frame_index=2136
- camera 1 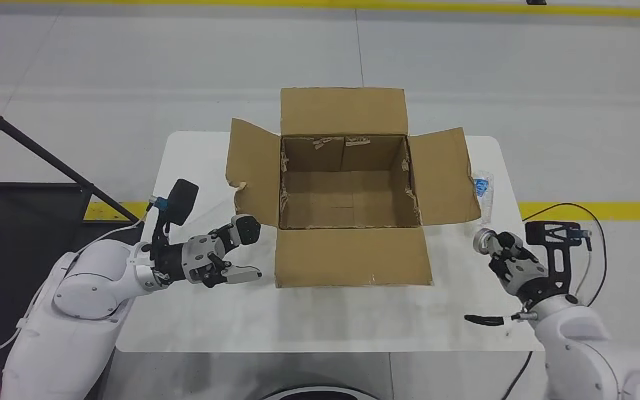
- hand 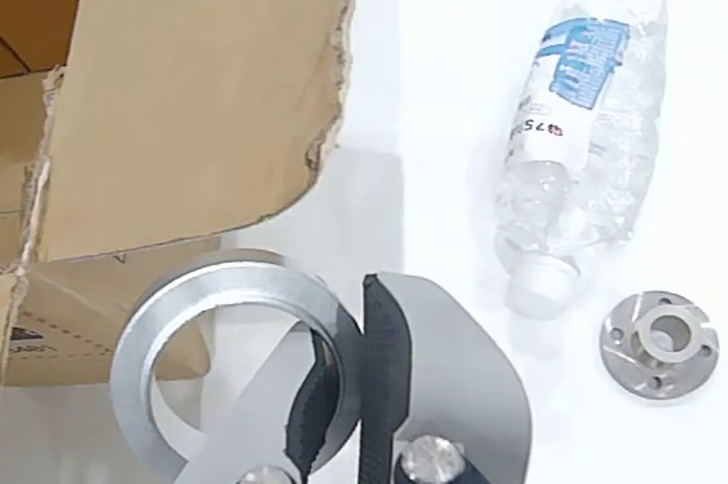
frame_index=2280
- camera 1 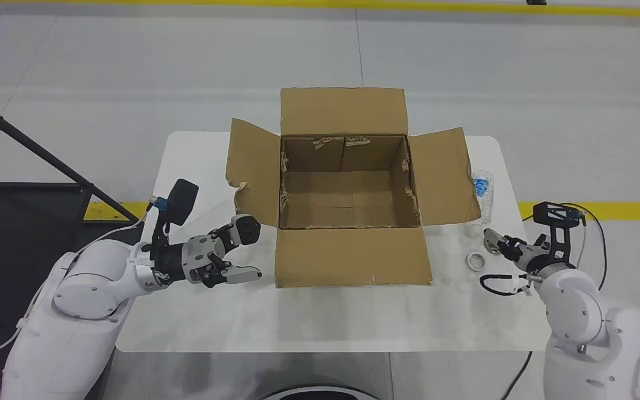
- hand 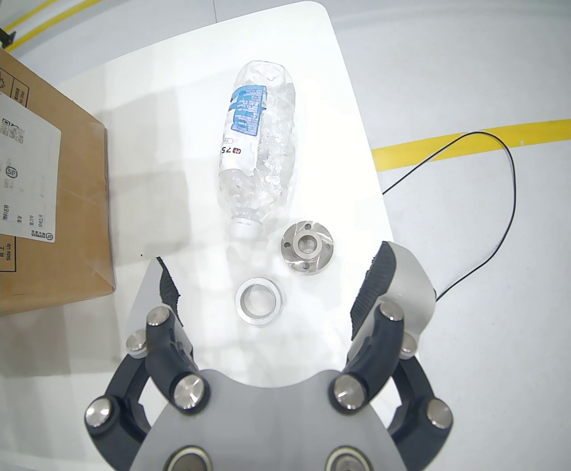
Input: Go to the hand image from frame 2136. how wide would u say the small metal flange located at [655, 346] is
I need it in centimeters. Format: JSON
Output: {"value_cm": 5.6}
